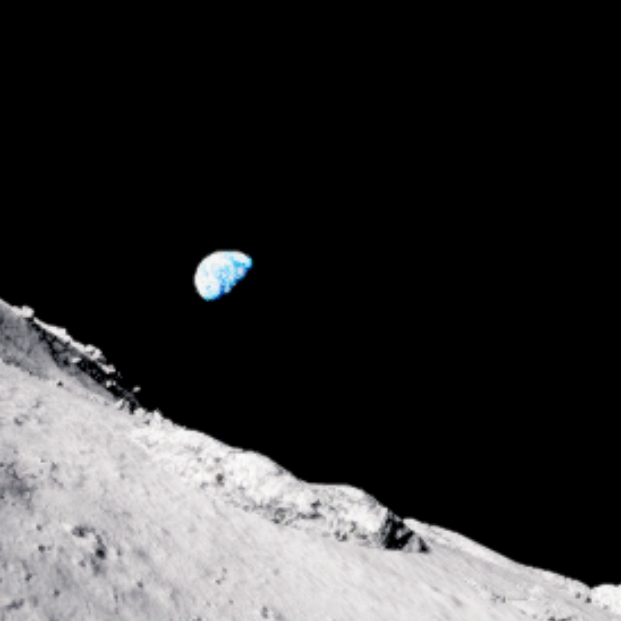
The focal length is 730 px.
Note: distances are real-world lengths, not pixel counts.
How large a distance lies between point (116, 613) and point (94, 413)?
2666 centimetres

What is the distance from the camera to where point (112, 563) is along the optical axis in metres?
19.1

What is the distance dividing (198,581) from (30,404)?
61.0 ft

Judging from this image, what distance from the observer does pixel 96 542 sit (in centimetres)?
2002

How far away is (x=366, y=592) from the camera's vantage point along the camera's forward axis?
2590cm

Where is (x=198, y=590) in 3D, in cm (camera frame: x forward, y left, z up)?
(2004, 323, -824)

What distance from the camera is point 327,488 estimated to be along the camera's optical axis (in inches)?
2102

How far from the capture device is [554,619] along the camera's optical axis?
2911 cm

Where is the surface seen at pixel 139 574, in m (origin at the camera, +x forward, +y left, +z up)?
(19.21, 4.69, -7.42)

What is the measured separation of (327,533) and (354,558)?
2.18 meters

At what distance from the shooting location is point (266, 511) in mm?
31139

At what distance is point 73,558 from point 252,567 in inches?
306

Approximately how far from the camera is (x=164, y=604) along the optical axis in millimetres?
18022

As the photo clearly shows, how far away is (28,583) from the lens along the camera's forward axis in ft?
51.1

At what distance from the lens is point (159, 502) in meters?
27.7

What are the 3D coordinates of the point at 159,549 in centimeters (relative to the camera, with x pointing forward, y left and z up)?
(2188, 468, -765)
